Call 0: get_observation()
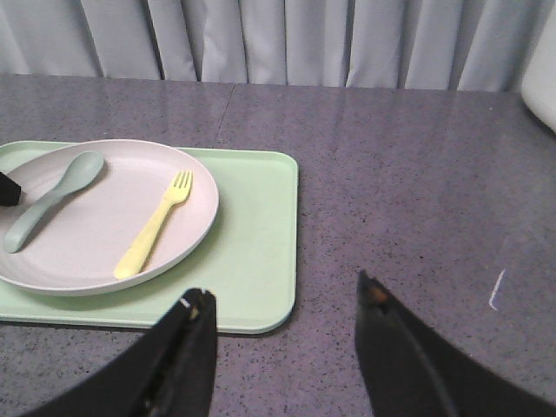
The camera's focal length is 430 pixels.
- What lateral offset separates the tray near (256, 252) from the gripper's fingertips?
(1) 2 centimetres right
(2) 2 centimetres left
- (2)
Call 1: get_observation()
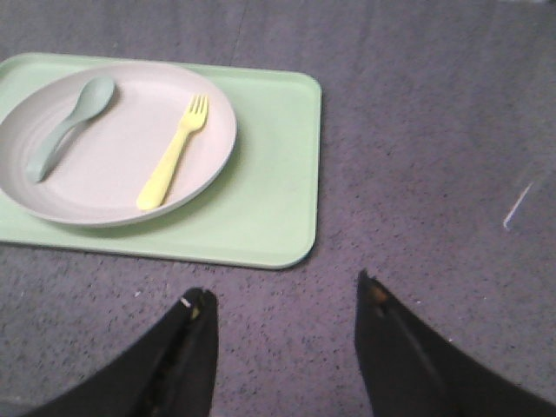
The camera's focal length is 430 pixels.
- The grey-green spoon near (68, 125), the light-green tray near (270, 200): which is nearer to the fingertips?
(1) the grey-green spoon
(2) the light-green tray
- (2)
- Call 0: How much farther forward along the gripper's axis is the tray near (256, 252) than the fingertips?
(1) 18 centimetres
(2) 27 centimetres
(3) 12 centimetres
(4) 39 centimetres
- (2)
